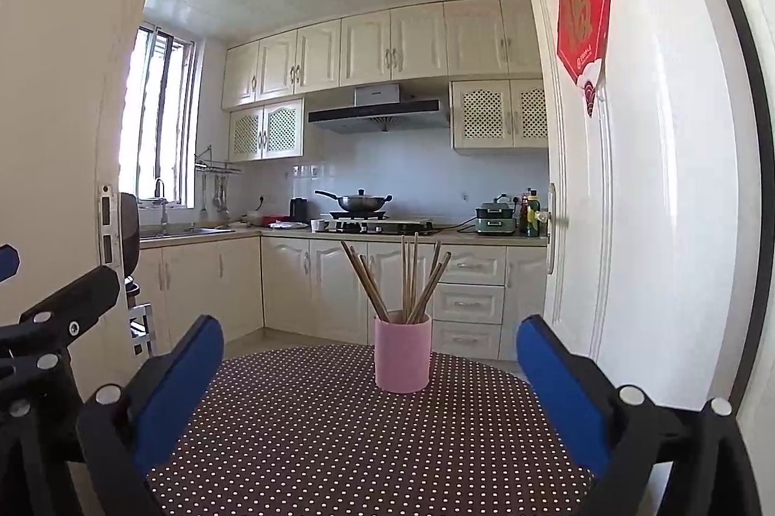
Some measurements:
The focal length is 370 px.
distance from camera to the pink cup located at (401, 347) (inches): 18.8
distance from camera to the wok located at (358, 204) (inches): 95.2
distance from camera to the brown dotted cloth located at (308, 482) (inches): 11.2
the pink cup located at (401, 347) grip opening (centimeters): 7.8
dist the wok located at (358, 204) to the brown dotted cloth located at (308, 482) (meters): 2.156
